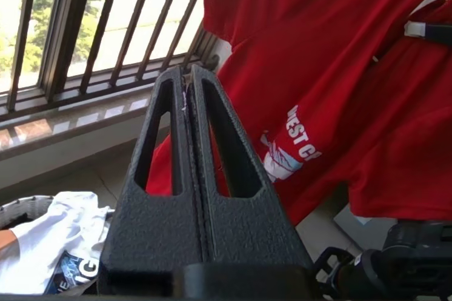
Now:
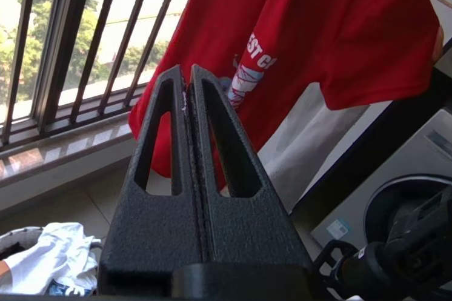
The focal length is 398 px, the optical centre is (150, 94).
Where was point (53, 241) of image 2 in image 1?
[64, 210]
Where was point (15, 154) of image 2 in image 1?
[21, 124]
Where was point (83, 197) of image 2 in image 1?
[93, 177]
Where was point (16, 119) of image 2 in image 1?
[21, 88]
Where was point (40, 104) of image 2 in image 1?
[48, 71]
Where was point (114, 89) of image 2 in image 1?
[125, 61]
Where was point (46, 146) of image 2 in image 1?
[55, 117]
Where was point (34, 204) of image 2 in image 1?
[40, 182]
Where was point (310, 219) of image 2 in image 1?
[332, 203]
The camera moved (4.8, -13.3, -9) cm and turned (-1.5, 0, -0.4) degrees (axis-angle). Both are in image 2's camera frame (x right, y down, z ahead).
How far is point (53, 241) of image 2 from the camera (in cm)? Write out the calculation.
In image 1: (64, 210)
Lens distortion: small
Corrected for the turn = (64, 210) rotated by (1.5, 0, 0.4) degrees = (64, 198)
Shift in y = 198 - 241 = -43 px
Pixels from centre = 198 - 94 = 104 px
Depth = (focal length × move down - pixels from centre × move ahead) / shift = (398 × (-13.3) - 104 × (-9)) / (-43) = (-5293.4 - (-936)) / (-43) = -4357.4 / (-43) = 101.3 cm
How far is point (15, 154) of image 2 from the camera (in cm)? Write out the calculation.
In image 1: (21, 124)
Lens distortion: small
Corrected for the turn = (21, 124) rotated by (1.5, 0, 0.4) degrees = (21, 113)
Shift in y = 113 - 154 = -41 px
Pixels from centre = 113 - 94 = 19 px
Depth = (focal length × move down - pixels from centre × move ahead) / shift = (398 × (-13.3) - 19 × (-9)) / (-41) = (-5293.4 - (-171)) / (-41) = -5122.4 / (-41) = 124.9 cm
